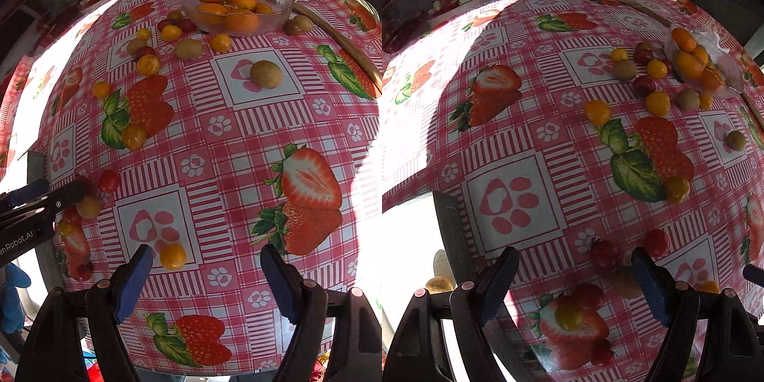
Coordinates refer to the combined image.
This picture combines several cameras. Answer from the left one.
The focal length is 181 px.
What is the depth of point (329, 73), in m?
0.119
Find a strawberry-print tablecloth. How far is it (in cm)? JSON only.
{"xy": [240, 164], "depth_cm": 13.8}
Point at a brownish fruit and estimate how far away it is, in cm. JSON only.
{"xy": [265, 74], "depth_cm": 11.5}
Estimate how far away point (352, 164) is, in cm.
11.9
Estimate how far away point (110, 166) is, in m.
0.159
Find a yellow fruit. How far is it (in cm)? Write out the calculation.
Position in the image: (172, 256)
Endpoints: (168, 244), (177, 269)
Size in the image = sqrt((177 - 168)^2 + (269 - 244)^2) = 27 px
True size: about 2.1 cm
Distance = focal length * true size / size in the image = 181 * 2.1 / 27 = 14.1 cm
